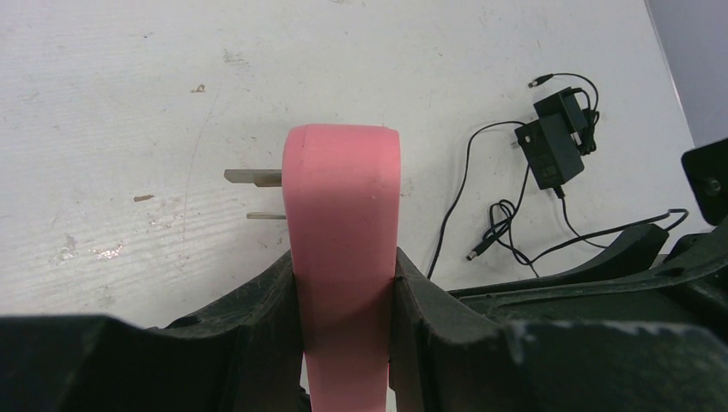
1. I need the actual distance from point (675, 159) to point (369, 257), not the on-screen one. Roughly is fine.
62 cm
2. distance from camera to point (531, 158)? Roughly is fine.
40 cm
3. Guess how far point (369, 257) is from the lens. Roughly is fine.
10 cm
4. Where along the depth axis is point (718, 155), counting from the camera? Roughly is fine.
18 cm
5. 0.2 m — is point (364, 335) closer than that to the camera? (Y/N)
Y
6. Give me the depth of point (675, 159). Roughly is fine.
52 cm
